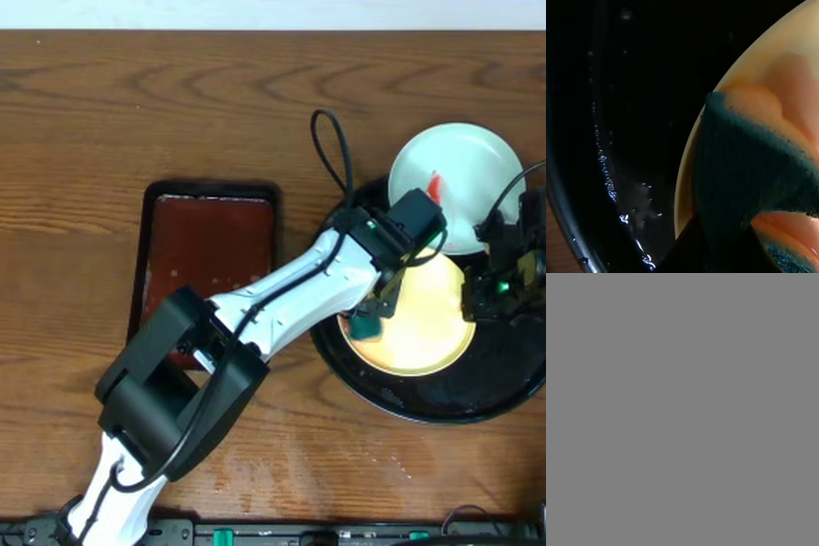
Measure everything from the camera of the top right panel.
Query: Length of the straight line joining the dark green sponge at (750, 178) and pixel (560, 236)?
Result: 0.105 meters
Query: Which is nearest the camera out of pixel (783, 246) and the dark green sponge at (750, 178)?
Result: The dark green sponge at (750, 178)
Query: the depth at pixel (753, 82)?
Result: 0.093 meters
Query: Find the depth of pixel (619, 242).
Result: 0.127 meters
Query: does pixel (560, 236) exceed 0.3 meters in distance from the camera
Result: No
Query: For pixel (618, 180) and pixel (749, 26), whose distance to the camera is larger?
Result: Pixel (618, 180)
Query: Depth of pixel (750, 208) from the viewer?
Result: 0.078 meters
